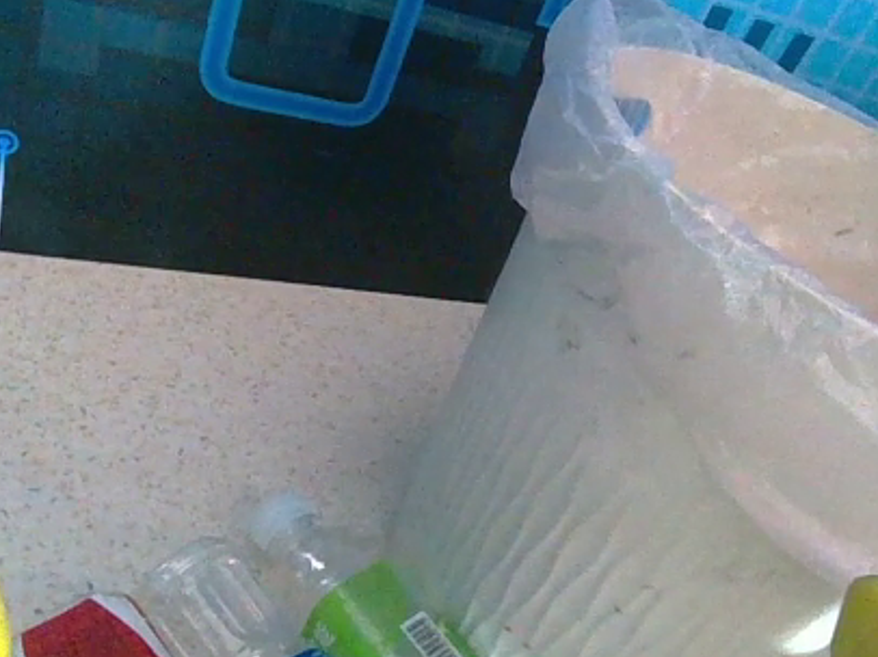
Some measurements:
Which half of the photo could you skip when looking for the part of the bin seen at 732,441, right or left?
Left
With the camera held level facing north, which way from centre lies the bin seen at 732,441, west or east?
East
